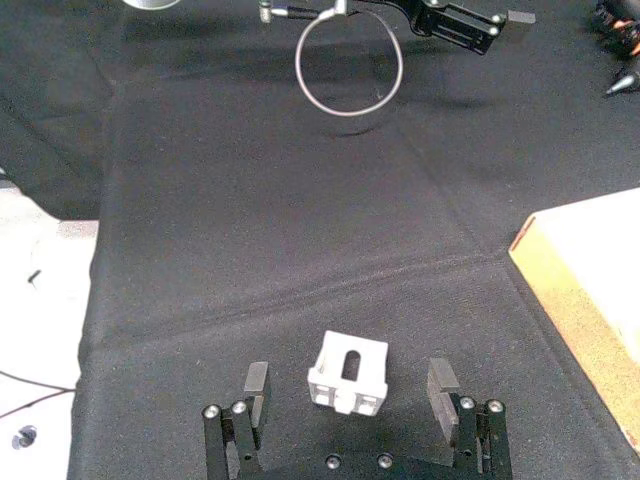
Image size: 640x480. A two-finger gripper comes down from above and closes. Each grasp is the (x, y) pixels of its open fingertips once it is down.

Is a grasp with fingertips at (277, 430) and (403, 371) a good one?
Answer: No

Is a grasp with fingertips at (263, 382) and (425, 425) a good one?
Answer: Yes

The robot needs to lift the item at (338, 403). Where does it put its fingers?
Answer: [[281, 383], [407, 418]]

